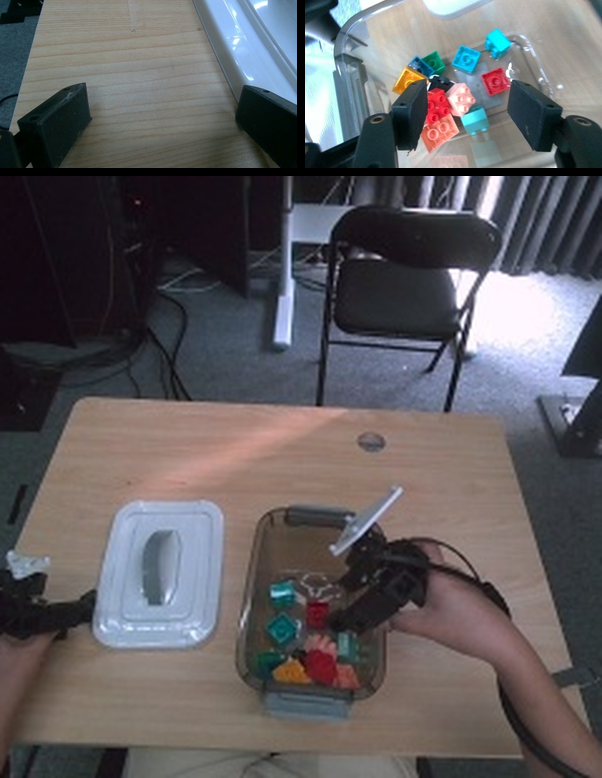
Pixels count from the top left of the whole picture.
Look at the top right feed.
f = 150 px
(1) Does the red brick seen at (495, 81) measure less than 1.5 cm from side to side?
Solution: No.
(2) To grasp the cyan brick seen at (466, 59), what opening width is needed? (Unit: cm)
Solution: 3.4 cm.
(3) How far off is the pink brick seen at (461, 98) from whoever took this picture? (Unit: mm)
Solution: 190 mm.
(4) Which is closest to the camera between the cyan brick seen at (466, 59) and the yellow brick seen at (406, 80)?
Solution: The yellow brick.
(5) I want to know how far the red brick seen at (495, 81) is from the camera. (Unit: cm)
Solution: 21.4 cm.
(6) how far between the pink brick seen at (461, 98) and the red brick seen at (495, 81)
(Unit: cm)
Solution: 5.9 cm.
